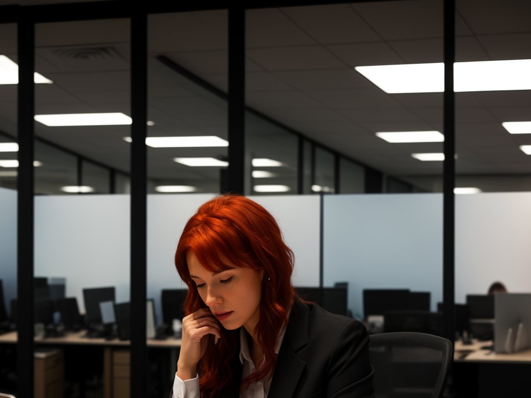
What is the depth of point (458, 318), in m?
5.86
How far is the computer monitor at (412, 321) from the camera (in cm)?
445.7
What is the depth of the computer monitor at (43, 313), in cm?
468.0
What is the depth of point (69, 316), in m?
5.23
